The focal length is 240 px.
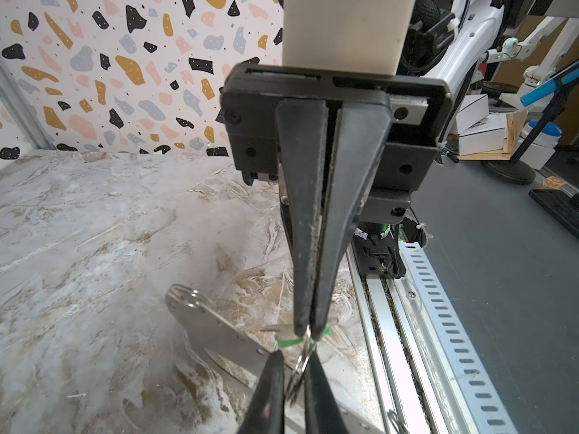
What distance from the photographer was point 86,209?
456mm

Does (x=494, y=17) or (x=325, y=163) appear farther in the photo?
(x=494, y=17)

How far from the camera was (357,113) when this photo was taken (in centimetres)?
10.0

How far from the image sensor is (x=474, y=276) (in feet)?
1.209

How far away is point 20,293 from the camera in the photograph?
328mm

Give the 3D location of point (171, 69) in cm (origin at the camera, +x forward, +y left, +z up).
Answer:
(57.1, 26.7, 31.1)

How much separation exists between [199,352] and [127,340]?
9.1 cm

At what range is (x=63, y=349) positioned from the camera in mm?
277

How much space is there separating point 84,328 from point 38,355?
0.140 feet

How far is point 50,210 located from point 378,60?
23.04 inches

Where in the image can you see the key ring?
(302,367)

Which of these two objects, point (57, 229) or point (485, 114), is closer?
point (57, 229)

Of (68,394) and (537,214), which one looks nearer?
(68,394)

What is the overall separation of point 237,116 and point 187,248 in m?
0.326

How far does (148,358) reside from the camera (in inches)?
10.71

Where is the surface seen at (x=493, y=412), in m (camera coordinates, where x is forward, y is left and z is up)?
(0.240, -0.212, -0.190)

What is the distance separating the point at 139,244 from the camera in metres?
0.398

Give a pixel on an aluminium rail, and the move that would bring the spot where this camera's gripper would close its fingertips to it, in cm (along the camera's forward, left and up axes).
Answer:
(385,300), offset (24.1, -13.2, -5.7)

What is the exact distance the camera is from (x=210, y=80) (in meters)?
0.586
